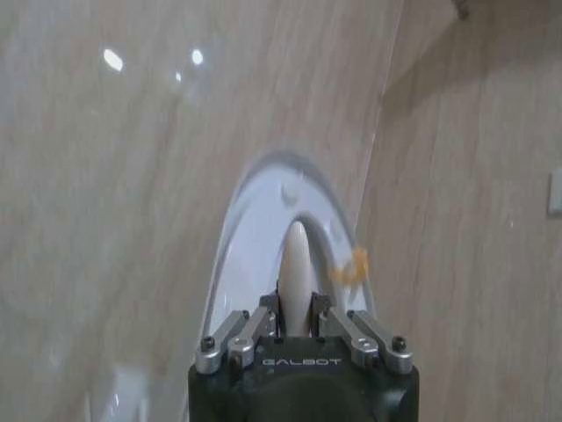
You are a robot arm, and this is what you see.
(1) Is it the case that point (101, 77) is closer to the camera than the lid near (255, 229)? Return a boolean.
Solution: false
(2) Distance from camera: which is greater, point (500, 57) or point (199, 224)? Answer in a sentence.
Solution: Comparing point (500, 57) with point (199, 224), the object at greater depth is point (500, 57).
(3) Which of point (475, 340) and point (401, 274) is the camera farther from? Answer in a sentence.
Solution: In terms of distance to the camera, between point (475, 340) and point (401, 274) the larger belongs to point (401, 274).
